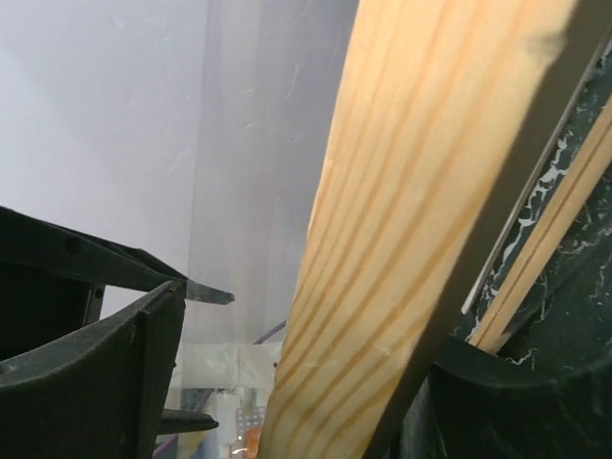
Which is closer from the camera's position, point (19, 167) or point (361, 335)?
point (361, 335)

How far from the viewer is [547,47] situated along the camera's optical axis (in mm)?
49

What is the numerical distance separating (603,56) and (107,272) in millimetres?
366

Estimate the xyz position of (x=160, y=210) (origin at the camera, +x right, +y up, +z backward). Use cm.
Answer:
(-25.7, 3.4, -77.4)

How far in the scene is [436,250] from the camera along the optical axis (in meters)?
0.064

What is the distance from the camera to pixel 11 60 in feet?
2.063

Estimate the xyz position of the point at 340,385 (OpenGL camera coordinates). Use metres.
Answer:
(0.007, -0.030, -0.086)

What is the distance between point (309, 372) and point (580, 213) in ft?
1.065

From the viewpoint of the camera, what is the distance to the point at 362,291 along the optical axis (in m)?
0.080

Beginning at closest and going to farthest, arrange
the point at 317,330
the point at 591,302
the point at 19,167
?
1. the point at 317,330
2. the point at 591,302
3. the point at 19,167

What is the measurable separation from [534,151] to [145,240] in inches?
31.78

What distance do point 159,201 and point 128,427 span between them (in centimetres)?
71.1

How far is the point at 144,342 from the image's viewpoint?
10.6 cm

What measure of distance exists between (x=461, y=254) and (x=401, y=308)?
0.015 meters

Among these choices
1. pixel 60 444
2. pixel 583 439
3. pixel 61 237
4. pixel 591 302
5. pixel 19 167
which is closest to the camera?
pixel 583 439

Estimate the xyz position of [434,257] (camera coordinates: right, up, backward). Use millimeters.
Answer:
(18, -4, -64)

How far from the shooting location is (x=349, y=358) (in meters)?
0.083

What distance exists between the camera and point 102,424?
0.270 feet

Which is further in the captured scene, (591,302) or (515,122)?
(591,302)

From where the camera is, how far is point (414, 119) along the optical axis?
0.221 feet

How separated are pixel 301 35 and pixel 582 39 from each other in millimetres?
707

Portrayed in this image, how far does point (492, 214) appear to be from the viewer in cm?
5.8

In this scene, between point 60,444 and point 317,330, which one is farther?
point 317,330
